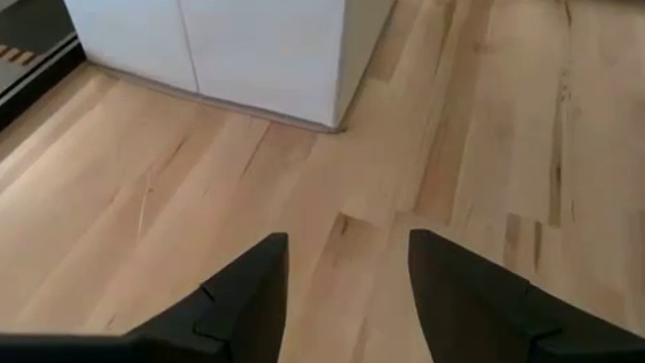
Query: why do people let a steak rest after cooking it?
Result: resting helps the meat hold on to more of its juices when you cut it.
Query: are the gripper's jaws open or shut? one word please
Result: open
Query: How distant is the spot at pixel 30,261 from the point at 246,7? Use mm. Format: JSON
Result: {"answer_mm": 251}
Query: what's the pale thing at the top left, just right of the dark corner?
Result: it's a white, flat-sided unit that looks like a cabinet, standing on the floor.
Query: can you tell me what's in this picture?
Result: two black gripper fingers are held over a light wood plank floor, with the bottom of a white cabinet-like unit near the top and a dark area in the top left corner.
Query: Compared with the point at 246,7, is the spot at pixel 589,180 closer to the camera? Format: JSON
Result: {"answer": false}
